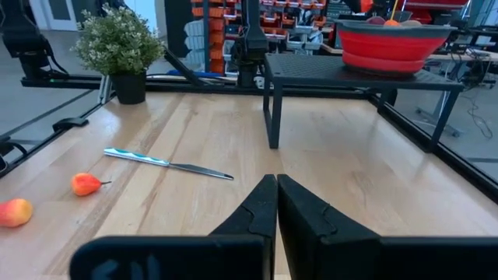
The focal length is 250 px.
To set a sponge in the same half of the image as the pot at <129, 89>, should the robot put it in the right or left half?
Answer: left
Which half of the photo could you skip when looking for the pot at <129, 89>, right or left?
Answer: right
